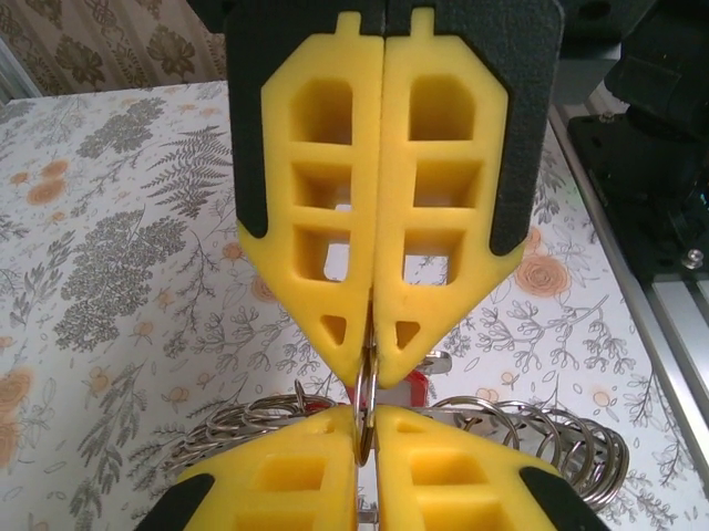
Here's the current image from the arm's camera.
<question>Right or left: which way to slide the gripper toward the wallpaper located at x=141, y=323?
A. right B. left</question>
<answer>B</answer>
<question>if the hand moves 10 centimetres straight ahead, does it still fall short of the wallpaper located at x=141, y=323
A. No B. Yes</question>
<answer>B</answer>
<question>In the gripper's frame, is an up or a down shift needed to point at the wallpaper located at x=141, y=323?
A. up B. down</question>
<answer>B</answer>
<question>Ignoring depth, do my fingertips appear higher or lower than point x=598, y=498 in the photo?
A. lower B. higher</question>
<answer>B</answer>
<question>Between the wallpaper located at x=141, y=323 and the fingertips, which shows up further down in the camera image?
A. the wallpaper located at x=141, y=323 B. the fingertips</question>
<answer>B</answer>
